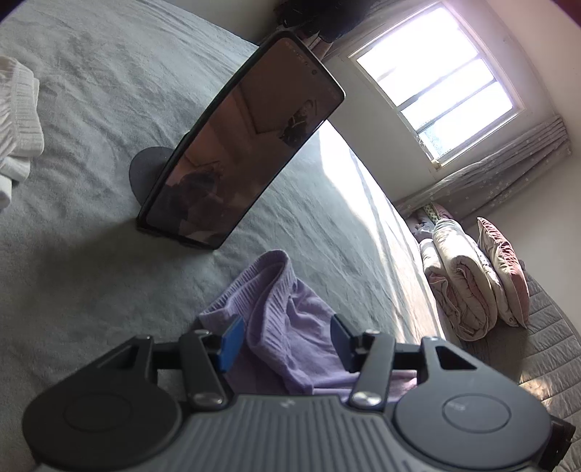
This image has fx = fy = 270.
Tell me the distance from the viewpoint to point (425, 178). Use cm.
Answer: 229.4 cm.
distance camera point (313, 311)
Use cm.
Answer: 25.5 cm.
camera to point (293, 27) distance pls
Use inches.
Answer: 64.2 in.
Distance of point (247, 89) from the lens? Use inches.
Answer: 5.6 in.
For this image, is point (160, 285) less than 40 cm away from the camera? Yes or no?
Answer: Yes.
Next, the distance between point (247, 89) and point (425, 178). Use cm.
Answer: 262.5 cm.
